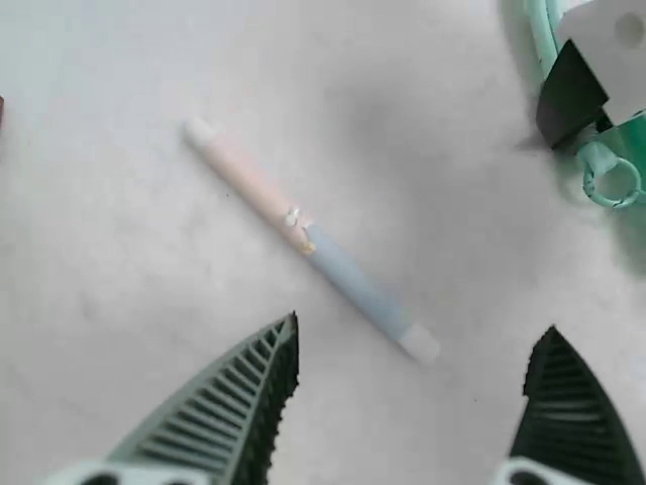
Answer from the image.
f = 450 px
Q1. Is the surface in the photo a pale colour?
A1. Yes, the surface is a pale whitish grey.

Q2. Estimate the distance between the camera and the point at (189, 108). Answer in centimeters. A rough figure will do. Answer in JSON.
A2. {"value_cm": 22}

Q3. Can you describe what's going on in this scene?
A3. A slim pen-like object, part pink and part blue with whitish ends, lies diagonally on a pale surface. Two dark, ridged gripper fingers reach in from the bottom edge. Some teal-green and white parts, one with a ring shape, are visible in the upper right corner.

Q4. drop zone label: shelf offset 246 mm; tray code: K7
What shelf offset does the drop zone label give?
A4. The label gives a shelf offset of 246 mm.

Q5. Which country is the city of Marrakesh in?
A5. Morocco

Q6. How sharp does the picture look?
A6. Rather soft and slightly blurry

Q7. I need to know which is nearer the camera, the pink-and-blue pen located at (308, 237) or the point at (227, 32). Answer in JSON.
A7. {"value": "pink-and-blue pen located at (308, 237)"}

